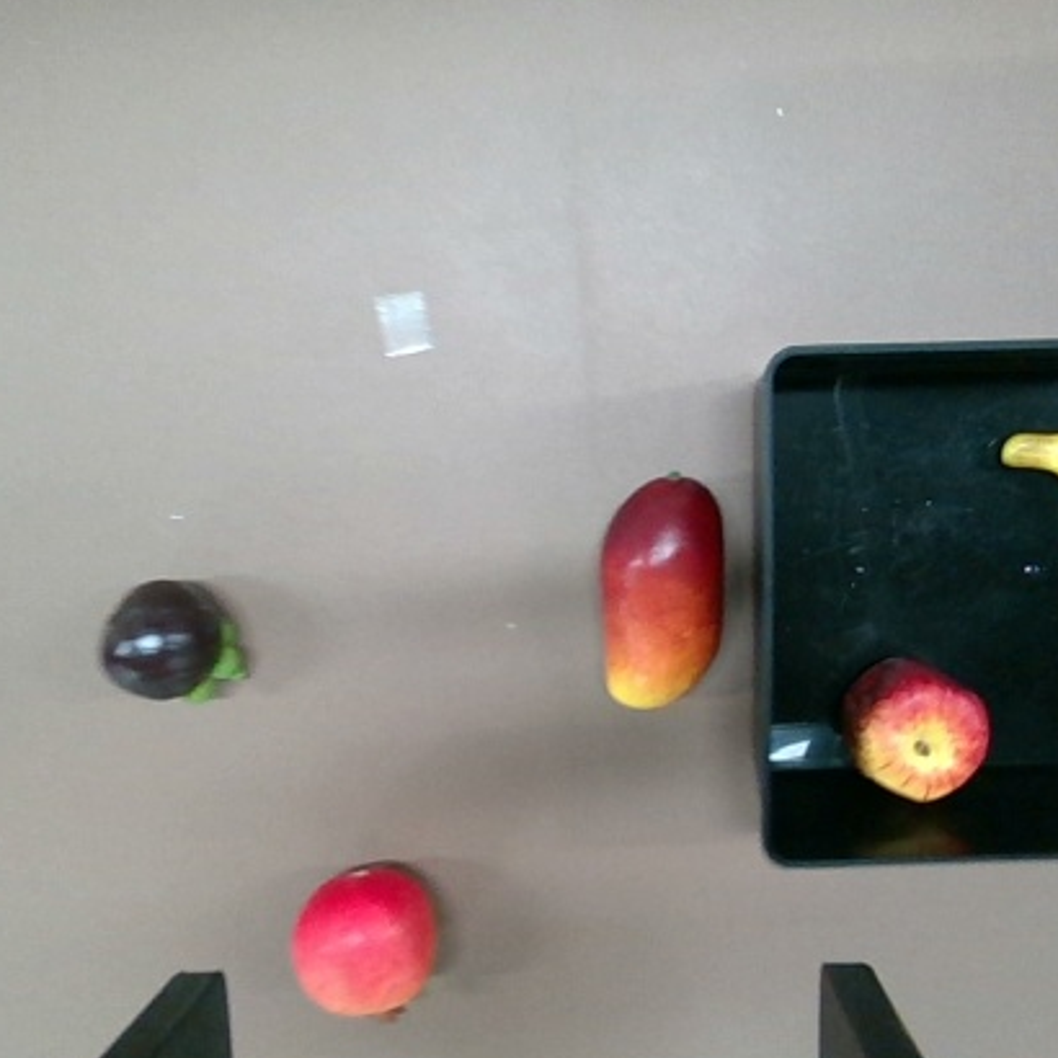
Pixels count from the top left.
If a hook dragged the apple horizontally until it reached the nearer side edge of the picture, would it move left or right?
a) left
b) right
b
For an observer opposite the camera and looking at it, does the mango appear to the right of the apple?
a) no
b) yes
b
